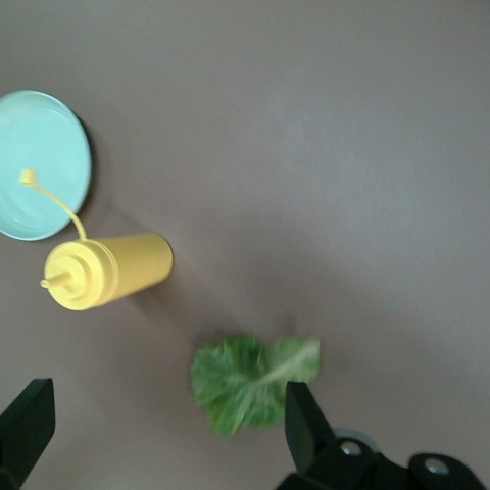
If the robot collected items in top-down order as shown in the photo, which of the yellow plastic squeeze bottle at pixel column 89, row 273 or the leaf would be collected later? The leaf.
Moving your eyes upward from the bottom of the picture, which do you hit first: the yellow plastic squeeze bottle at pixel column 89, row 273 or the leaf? The leaf.
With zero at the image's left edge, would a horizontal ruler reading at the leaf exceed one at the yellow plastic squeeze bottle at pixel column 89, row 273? Yes.
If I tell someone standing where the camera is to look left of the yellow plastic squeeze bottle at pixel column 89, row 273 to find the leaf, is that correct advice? No.
